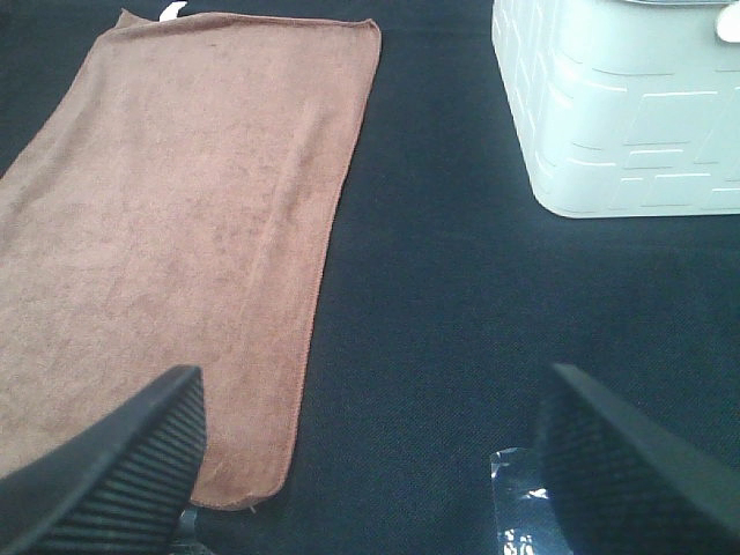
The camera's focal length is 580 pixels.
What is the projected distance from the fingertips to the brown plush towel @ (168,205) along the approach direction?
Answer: About 0.373 m.
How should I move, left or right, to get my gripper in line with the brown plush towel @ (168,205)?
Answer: Left.
